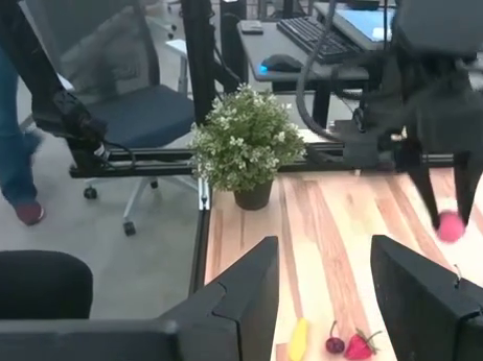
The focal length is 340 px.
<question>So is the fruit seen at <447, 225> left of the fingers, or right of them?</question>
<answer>right</answer>
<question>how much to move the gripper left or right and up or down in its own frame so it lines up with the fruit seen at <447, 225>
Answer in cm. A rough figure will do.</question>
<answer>right 14 cm, down 9 cm</answer>
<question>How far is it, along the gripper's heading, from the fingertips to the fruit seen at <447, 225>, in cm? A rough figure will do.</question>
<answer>20 cm</answer>
